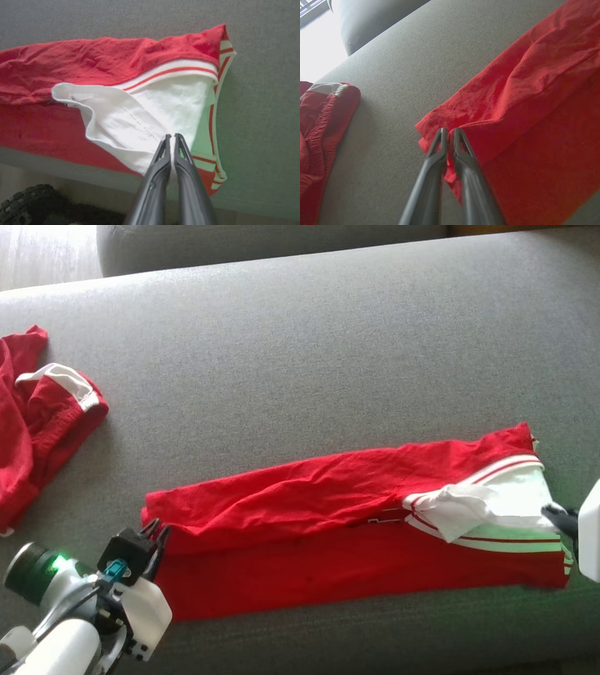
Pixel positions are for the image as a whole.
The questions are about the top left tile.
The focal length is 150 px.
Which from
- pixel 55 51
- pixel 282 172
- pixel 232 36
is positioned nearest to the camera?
pixel 282 172

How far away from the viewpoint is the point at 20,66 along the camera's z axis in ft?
0.720

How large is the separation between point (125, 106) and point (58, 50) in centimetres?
12.7

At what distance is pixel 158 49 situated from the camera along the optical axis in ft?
0.546

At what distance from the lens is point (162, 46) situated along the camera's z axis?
0.164 metres

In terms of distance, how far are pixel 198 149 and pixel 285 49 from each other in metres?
0.141

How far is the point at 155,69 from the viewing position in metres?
0.159

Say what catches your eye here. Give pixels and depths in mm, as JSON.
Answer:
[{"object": "red garment", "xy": [94, 62], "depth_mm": 194}]

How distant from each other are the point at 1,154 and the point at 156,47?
300mm

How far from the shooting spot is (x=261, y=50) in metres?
0.152

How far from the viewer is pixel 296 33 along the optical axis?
5.68 inches

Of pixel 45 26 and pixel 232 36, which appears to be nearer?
pixel 232 36

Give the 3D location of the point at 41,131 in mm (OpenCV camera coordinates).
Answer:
(-147, 26, 230)

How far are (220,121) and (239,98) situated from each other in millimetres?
31

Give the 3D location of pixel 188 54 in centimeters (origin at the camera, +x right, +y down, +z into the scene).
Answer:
(3.7, -5.5, 14.7)

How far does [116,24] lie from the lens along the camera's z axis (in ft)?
0.660

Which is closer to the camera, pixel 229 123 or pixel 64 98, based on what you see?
pixel 229 123

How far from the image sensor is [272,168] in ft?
0.470
